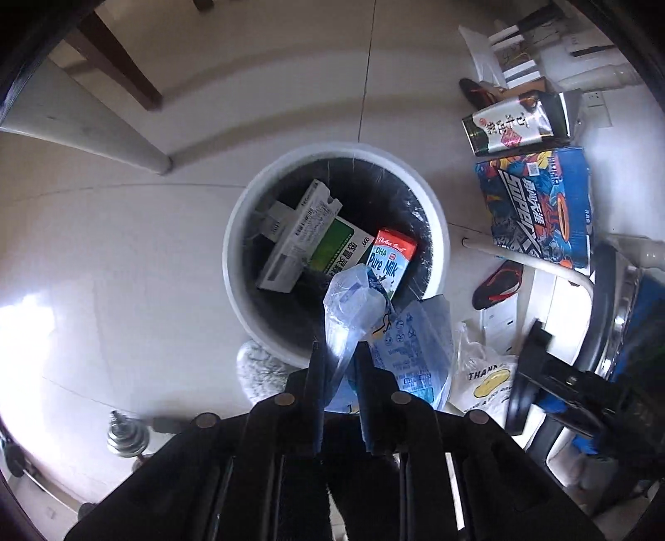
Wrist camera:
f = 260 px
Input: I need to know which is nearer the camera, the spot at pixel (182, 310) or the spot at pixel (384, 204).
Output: spot at pixel (384, 204)
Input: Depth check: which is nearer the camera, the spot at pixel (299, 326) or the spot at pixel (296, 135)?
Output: spot at pixel (299, 326)
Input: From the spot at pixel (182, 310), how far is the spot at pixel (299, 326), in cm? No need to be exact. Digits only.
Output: 32
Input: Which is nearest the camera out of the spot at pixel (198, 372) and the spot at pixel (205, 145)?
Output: spot at pixel (205, 145)
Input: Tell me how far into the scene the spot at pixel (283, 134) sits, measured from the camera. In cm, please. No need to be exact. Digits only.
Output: 46
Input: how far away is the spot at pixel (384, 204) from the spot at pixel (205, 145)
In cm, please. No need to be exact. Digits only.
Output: 39
